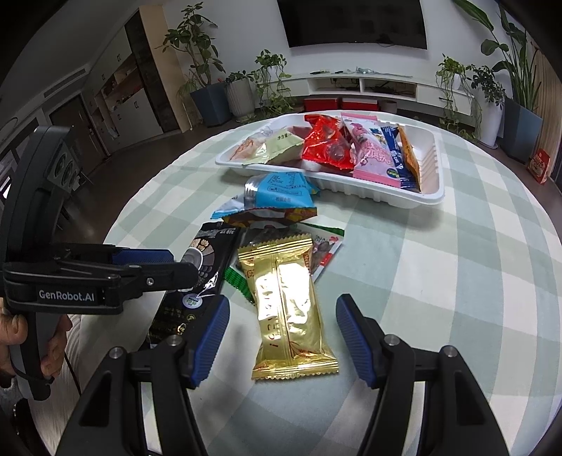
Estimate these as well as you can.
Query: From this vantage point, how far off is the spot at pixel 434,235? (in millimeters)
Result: 158 mm.
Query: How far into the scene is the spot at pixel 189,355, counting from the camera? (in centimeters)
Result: 6.8 cm.
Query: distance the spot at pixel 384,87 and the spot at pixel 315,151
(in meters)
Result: 2.068 m.
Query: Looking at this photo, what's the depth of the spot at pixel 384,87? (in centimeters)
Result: 143.8 cm.
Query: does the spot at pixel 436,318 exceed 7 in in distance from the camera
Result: Nope.
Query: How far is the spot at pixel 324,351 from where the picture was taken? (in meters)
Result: 0.113 m.
